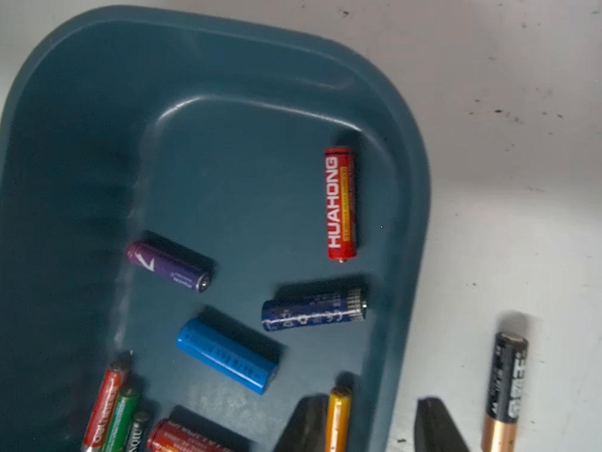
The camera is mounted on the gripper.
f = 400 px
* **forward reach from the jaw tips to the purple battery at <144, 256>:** 10.4 centimetres
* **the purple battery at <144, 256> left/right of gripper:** Left
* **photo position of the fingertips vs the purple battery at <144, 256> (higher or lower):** Lower
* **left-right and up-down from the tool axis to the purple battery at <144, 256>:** 11.0 centimetres to the left, 3.0 centimetres down
